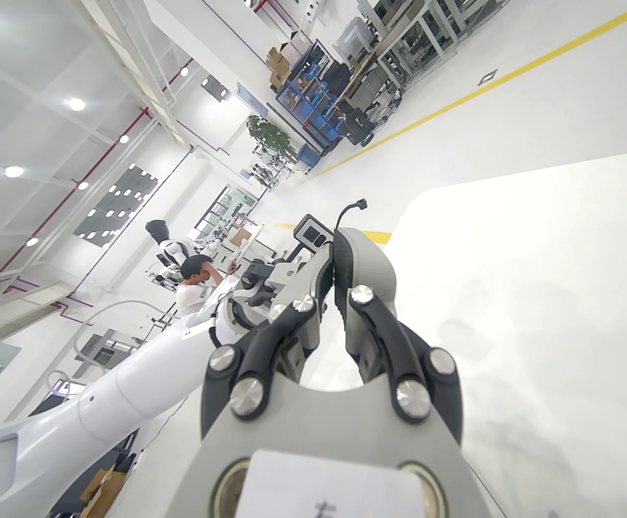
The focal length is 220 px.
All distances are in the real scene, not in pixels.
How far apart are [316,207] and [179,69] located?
528.7 centimetres

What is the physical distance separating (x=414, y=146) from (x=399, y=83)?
6.423 feet

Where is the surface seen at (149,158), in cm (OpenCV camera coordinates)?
(-466.4, -212.8, 556.2)

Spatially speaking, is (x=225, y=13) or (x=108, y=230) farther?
(x=108, y=230)

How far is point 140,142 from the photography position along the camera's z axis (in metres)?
5.51

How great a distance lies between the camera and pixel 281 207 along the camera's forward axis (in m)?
5.09

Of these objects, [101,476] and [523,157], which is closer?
[523,157]

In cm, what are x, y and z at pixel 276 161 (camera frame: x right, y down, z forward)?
(-147.5, -213.1, 572.2)

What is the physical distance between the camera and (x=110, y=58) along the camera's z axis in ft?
13.42

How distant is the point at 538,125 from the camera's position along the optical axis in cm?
124.2

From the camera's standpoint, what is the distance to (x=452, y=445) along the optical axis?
0.158 feet

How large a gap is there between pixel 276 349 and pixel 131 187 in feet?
24.32

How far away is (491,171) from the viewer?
1.32 m

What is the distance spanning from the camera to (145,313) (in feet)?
17.06

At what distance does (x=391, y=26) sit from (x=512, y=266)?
429.3 centimetres

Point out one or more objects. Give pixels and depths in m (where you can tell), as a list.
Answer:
- desk (540, 270): 0.255 m
- zip tie (361, 203)

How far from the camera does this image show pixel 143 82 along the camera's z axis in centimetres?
464.3

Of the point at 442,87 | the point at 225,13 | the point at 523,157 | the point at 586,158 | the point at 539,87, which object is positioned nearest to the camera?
the point at 586,158
